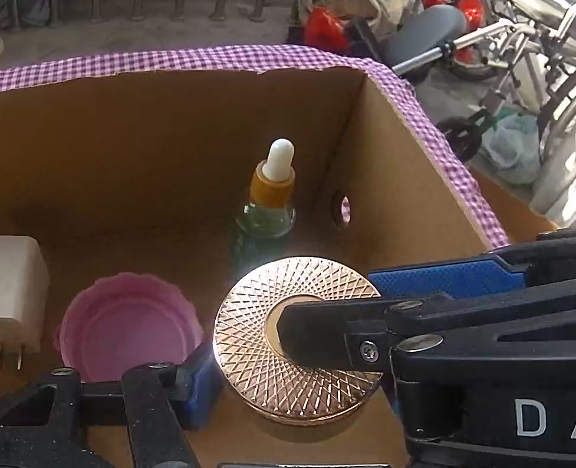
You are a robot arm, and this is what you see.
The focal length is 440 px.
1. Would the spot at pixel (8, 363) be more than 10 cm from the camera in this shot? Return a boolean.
true
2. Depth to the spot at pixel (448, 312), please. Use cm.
8.4 cm
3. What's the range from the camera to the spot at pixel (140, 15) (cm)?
125.8 cm
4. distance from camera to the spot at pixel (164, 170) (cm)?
22.2 cm
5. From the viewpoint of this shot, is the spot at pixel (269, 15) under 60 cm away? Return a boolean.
false
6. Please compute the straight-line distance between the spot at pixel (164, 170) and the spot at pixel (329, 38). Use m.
1.024 m
